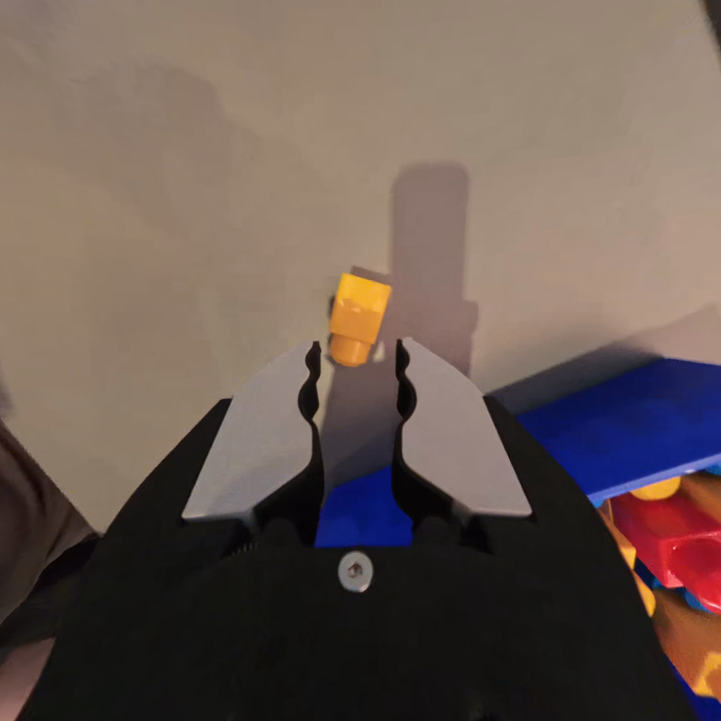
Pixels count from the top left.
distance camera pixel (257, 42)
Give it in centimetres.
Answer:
18.8cm
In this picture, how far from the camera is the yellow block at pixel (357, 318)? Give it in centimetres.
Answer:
19.0cm
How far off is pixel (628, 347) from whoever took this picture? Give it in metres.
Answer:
0.207m
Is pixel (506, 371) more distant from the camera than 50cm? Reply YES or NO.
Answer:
NO
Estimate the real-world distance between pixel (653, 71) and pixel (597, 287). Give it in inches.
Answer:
4.7in
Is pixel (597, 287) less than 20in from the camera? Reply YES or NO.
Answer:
YES
